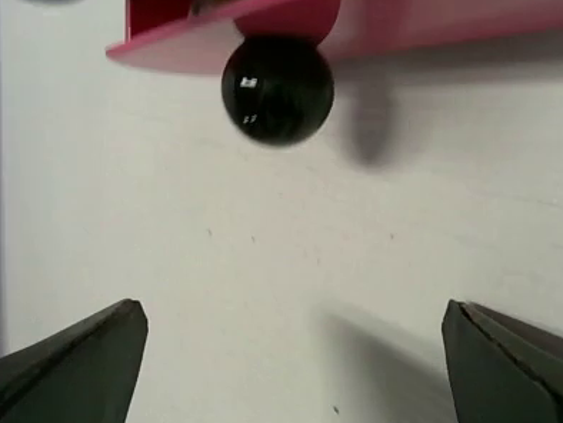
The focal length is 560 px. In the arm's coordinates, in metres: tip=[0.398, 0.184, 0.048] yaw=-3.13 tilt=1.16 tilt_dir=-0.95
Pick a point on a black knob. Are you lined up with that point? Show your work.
Black knob: pixel (277, 80)
Spot straight below the gripper: (389, 305)
Offset right in the image ≈ 0.004 m
Offset up in the image ≈ 0.060 m
Image right, in the arm's axes = (cos(yaw), sin(yaw)) = (cos(-3.13), sin(-3.13)) = (-1.000, -0.012)
Image up, in the arm's axes = (-sin(yaw), cos(yaw)) = (0.012, -1.000)
Move = offset right × image right + offset up × image up = 0.004 × (-1.000, -0.012) + 0.060 × (0.012, -1.000) = (-0.003, -0.060) m
Goal = tip + move = (0.398, 0.184) + (-0.003, -0.060) = (0.395, 0.124) m
Length of the move = √((-0.003)² + (-0.060)²) = 0.060 m
Lined up (within 0.02 m)? 0.060 ≥ 0.02, so no
